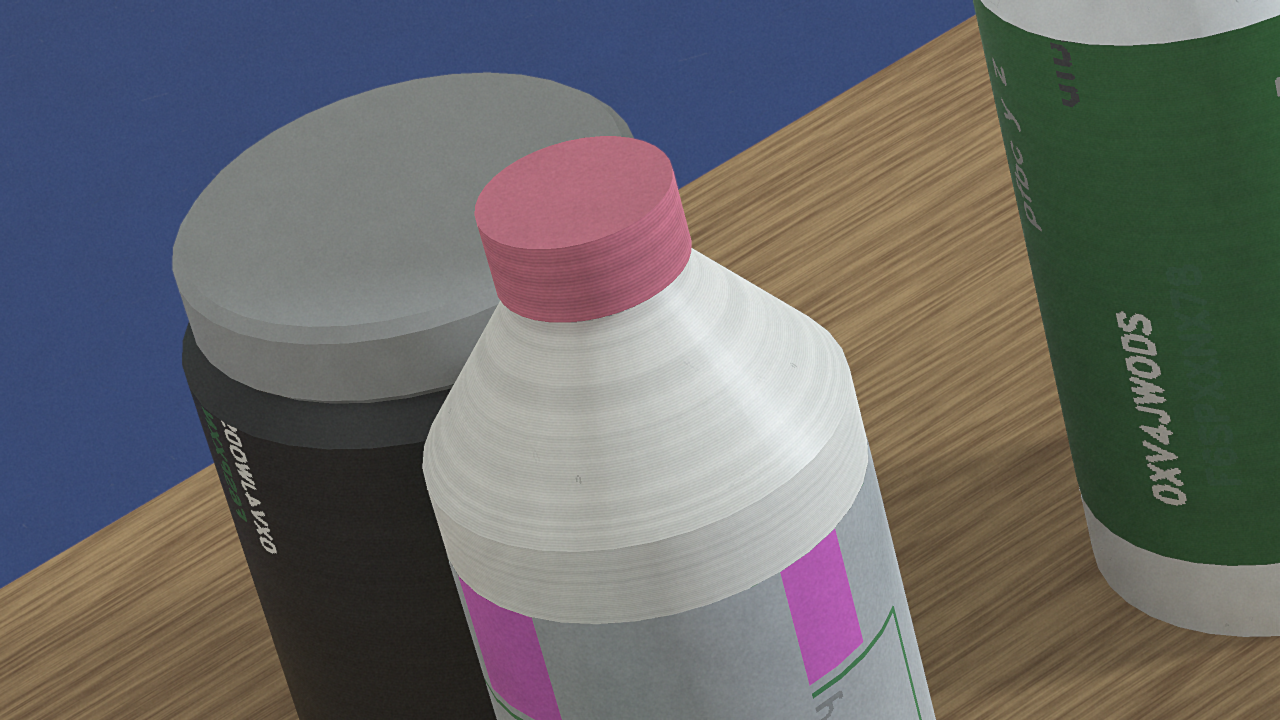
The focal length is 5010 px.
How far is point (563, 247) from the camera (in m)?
0.725
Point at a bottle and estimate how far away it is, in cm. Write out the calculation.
Location: (659, 473)
Endpoints: (433, 507), (857, 404)
Span in pixels = √((857 - 433)² + (507 - 404)²) = 436 px
True span ≈ 6.6 cm
Depth = focal length × true span / span in pixels = 5010 × 6.6 / 436 = 75.8 cm
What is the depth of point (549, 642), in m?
0.748
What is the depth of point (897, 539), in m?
0.881
